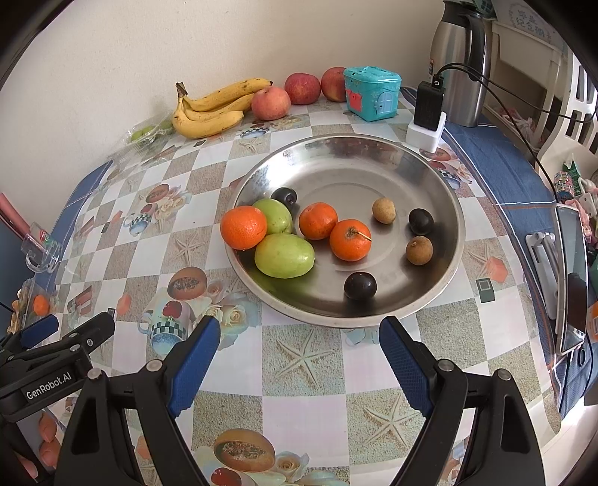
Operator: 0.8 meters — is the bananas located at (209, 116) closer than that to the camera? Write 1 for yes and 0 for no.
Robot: 1
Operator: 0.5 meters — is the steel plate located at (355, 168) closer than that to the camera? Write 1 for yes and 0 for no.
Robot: 1
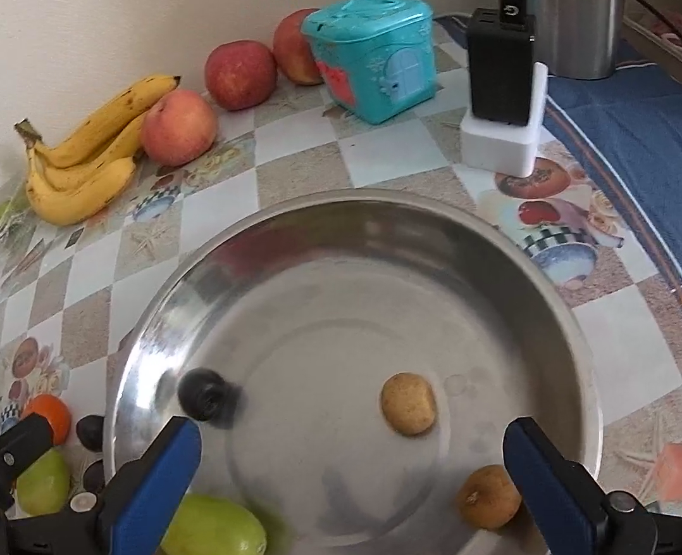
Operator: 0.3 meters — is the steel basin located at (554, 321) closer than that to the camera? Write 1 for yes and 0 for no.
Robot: 1
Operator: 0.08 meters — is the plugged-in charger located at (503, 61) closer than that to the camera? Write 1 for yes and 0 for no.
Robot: 0
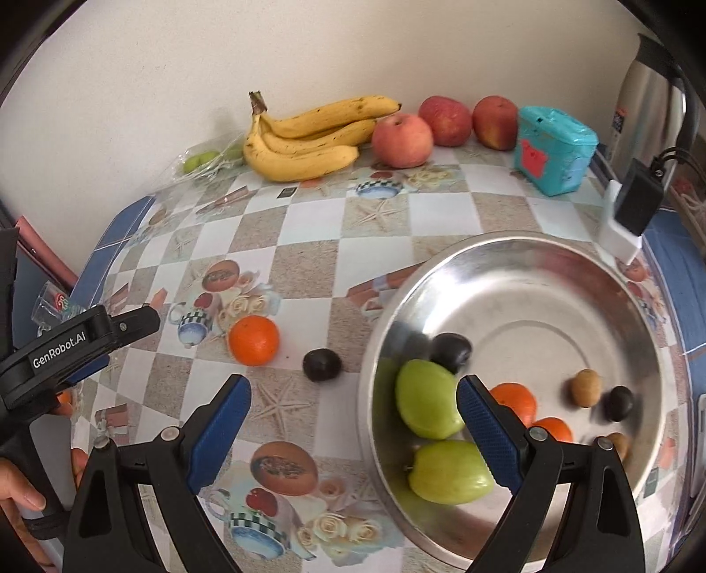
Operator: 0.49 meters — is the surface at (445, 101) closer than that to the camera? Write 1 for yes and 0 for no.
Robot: 1
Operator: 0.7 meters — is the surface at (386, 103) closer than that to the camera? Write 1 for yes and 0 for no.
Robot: 1
